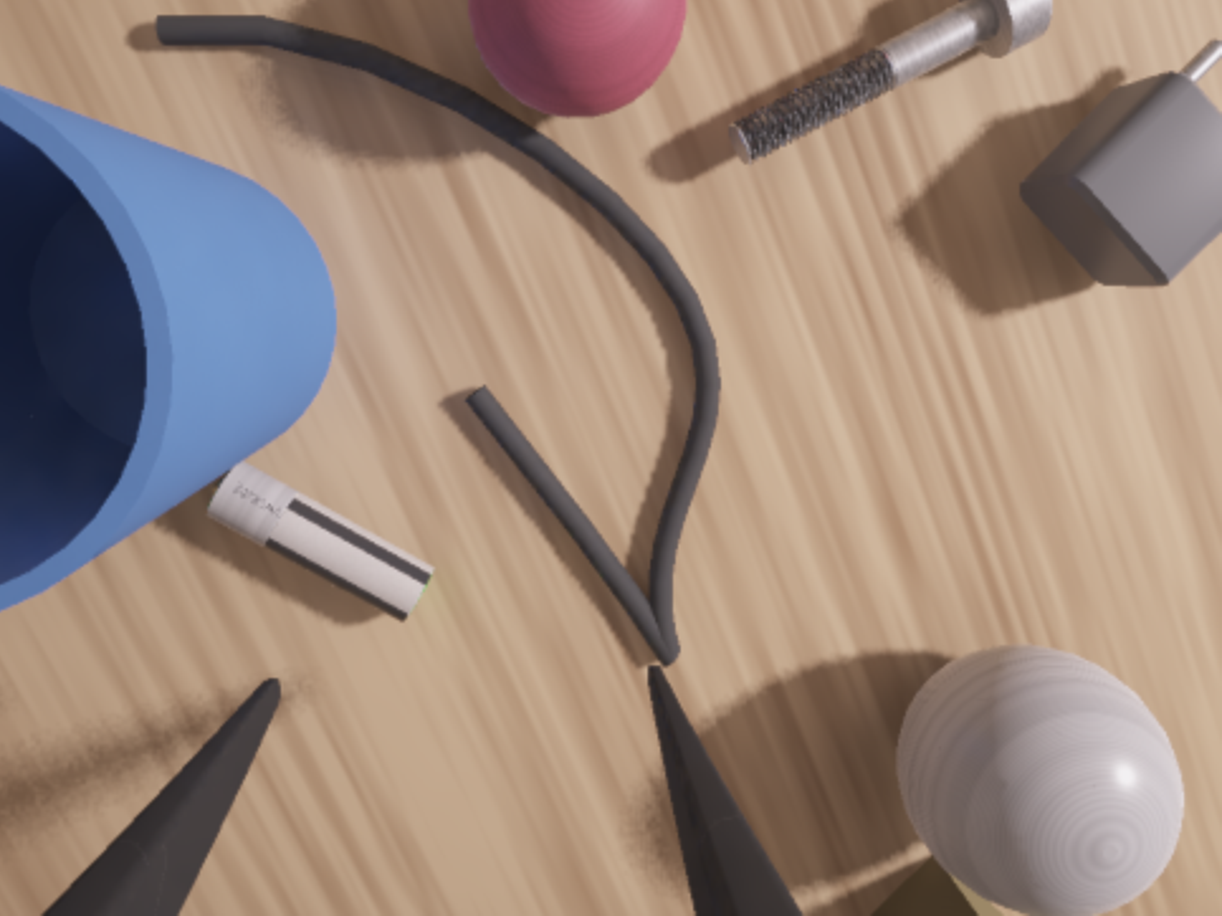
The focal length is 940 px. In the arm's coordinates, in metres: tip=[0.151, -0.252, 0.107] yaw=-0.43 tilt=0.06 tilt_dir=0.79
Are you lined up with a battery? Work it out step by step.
Battery: pixel (320, 540)
Spot straight below the gripper: (478, 586)
Error right in the picture: about -0.033 m
Error up in the picture: about 0.017 m
Picture right, in the arm's axes = (cos(yaw), sin(yaw)) = (cos(-0.43), sin(-0.43)) = (0.909, -0.417)
Picture up, in the arm's axes = (-sin(yaw), cos(yaw)) = (0.417, 0.909)
Move = error right * picture right + error up * picture up = -0.033 * (0.909, -0.417) + 0.017 * (0.417, 0.909) = (-0.023, 0.029) m
Goal = tip + move = (0.151, -0.252) + (-0.023, 0.029) = (0.128, -0.223) m
Length of the move = sqrt((-0.023)^2 + 0.029^2) = 0.037 m
Lined up (within 0.02 m)? 0.037 >= 0.02, so no
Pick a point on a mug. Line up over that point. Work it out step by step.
Mug: pixel (77, 337)
Spot straight below the gripper: (478, 586)
Error right in the picture: about -0.086 m
Error up in the picture: about 0.062 m
Picture right, in the arm's axes = (cos(yaw), sin(yaw)) = (cos(-0.43), sin(-0.43)) = (0.909, -0.417)
Picture up, in the arm's axes = (-sin(yaw), cos(yaw)) = (0.417, 0.909)
Move = error right * picture right + error up * picture up = -0.086 * (0.909, -0.417) + 0.062 * (0.417, 0.909) = (-0.052, 0.092) m
Goal = tip + move = (0.151, -0.252) + (-0.052, 0.092) = (0.099, -0.160) m
Length of the move = sqrt((-0.052)^2 + 0.092^2) = 0.106 m
Already lined up (within 0.02 m)? 0.106 >= 0.02, so no
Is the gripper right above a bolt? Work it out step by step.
Bolt: pixel (982, 18)
Spot straight below the gripper: (478, 586)
Error right in the picture: about 0.110 m
Error up in the picture: about 0.124 m
Picture right, in the arm's axes = (cos(yaw), sin(yaw)) = (cos(-0.43), sin(-0.43)) = (0.909, -0.417)
Picture up, in the arm's axes = (-sin(yaw), cos(yaw)) = (0.417, 0.909)
Move = error right * picture right + error up * picture up = 0.110 * (0.909, -0.417) + 0.124 * (0.417, 0.909) = (0.152, 0.067) m
Goal = tip + move = (0.151, -0.252) + (0.152, 0.067) = (0.303, -0.185) m
Length of the move = sqrt(0.152^2 + 0.067^2) = 0.166 m
Lined up (within 0.02 m)? 0.166 >= 0.02, so no
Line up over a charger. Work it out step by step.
Charger: pixel (1137, 178)
Spot straight below the gripper: (478, 586)
Error right in the picture: about 0.139 m
Error up in the picture: about 0.091 m
Picture right, in the arm's axes = (cos(yaw), sin(yaw)) = (cos(-0.43), sin(-0.43)) = (0.909, -0.417)
Picture up, in the arm's axes = (-sin(yaw), cos(yaw)) = (0.417, 0.909)
Move = error right * picture right + error up * picture up = 0.139 * (0.909, -0.417) + 0.091 * (0.417, 0.909) = (0.164, 0.025) m
Goal = tip + move = (0.151, -0.252) + (0.164, 0.025) = (0.315, -0.227) m
Length of the move = sqrt(0.164^2 + 0.025^2) = 0.166 m
Already lined up (within 0.02 m)? 0.166 >= 0.02, so no
